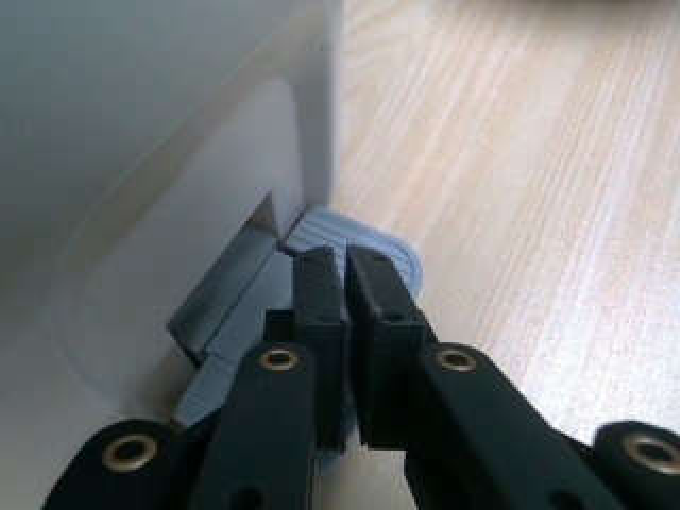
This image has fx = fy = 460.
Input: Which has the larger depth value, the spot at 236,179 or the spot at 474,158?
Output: spot at 474,158
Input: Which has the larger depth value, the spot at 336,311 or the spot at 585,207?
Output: spot at 585,207
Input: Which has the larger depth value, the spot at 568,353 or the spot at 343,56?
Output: spot at 343,56
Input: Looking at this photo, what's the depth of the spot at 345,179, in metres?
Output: 0.157
